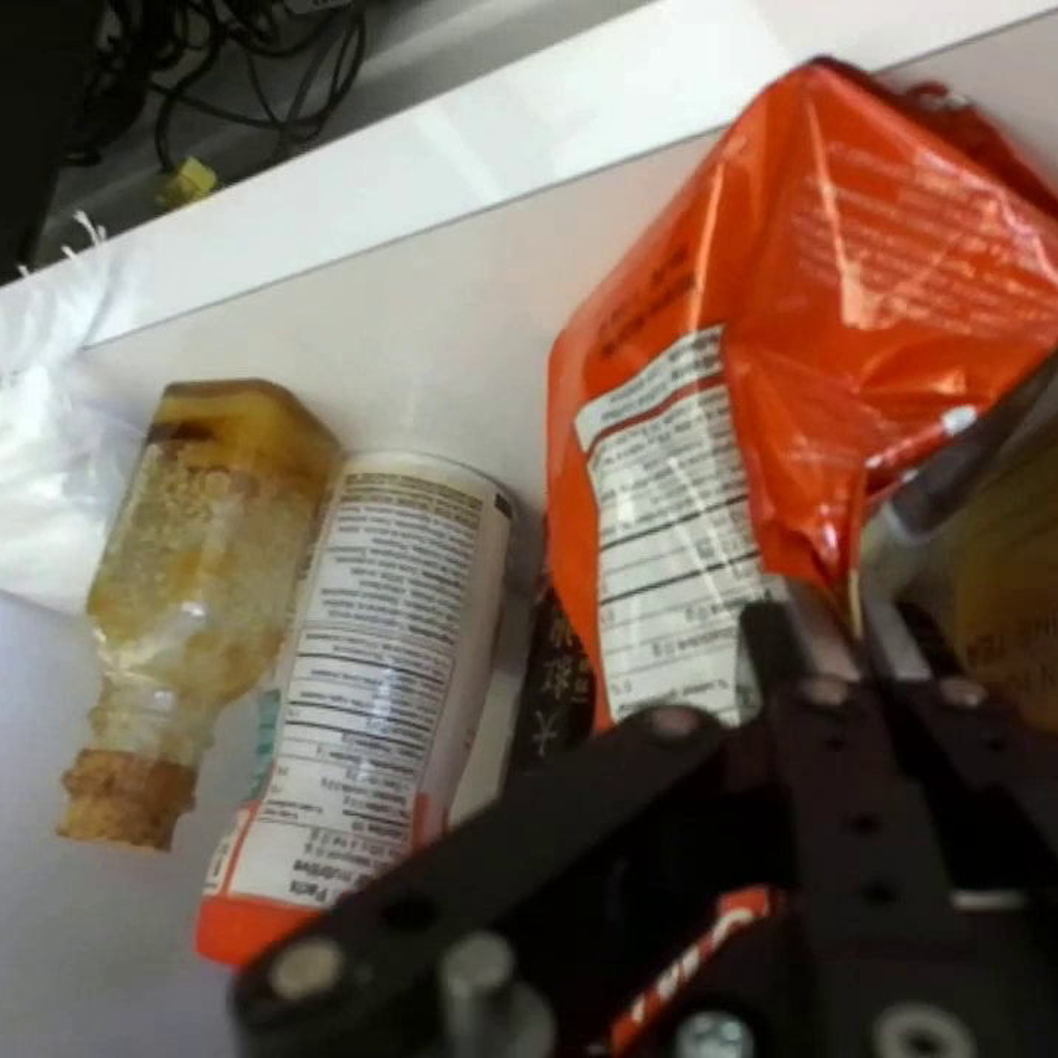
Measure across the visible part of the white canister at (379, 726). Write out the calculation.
Physical size: about 5.1 cm
Opposite edges: (279, 693), (469, 756)
Apparent size = sqrt((469 - 279)^2 + (756 - 693)^2) = 200 px
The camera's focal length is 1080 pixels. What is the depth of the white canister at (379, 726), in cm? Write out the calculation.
Distance from the camera = focal length * physical size / apparent size = 1080 * 5.1 / 200 = 27.5 cm
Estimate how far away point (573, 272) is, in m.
0.218
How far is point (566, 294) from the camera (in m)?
0.225
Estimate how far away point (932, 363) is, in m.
0.158
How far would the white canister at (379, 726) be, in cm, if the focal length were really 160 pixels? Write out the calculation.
Distance from the camera = focal length * physical size / apparent size = 160 * 5.1 / 200 = 4.1 cm
